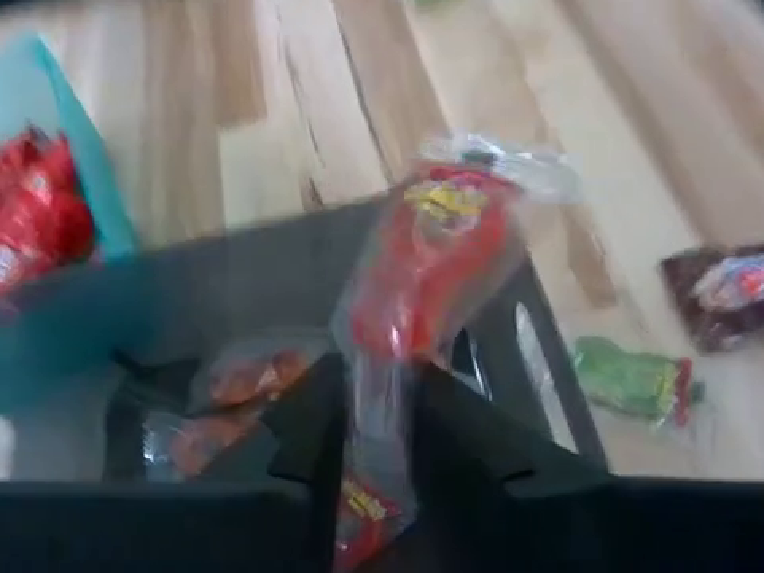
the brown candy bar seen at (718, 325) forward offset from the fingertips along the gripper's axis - 4 in
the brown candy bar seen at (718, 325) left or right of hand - right
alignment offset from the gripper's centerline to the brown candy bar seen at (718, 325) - 6 in to the right, 1 in down
